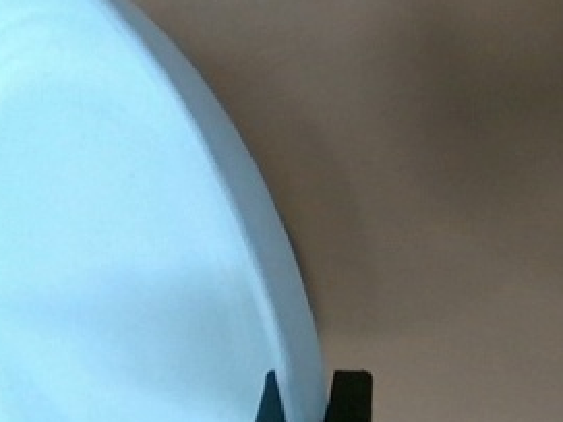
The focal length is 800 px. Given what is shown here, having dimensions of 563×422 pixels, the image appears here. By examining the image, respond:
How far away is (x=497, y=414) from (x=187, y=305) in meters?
0.234

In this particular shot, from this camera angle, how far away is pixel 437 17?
1.011 ft

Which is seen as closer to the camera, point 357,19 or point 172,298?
point 172,298

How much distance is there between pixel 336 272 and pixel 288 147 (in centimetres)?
6.7

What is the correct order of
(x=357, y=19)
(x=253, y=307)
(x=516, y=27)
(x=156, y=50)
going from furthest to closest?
(x=357, y=19)
(x=516, y=27)
(x=253, y=307)
(x=156, y=50)

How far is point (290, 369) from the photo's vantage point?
0.462ft

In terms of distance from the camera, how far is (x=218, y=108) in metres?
0.160

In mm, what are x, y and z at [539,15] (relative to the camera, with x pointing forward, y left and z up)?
(285, -96, 73)

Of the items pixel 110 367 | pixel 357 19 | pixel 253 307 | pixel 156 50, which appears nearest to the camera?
pixel 156 50

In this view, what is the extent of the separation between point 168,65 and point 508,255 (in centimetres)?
22.8

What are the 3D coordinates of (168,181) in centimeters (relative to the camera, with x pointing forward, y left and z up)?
(19.6, 2.7, 0.8)

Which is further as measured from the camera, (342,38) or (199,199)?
(342,38)

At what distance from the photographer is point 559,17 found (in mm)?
281

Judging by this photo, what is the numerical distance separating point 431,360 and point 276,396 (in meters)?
0.258

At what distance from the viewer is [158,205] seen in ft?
0.663

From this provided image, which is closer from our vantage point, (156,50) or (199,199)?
(156,50)

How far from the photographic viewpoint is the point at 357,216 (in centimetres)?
37.7

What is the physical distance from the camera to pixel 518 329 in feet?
1.175

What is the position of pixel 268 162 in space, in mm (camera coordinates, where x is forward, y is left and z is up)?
(388, 6, 24)

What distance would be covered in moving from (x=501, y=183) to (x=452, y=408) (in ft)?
0.435

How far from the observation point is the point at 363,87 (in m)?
0.343

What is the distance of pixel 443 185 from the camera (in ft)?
1.124

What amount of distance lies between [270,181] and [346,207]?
4.1 cm
